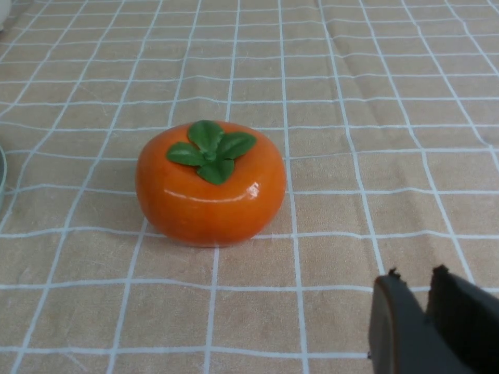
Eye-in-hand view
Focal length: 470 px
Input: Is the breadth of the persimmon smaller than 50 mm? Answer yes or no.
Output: no
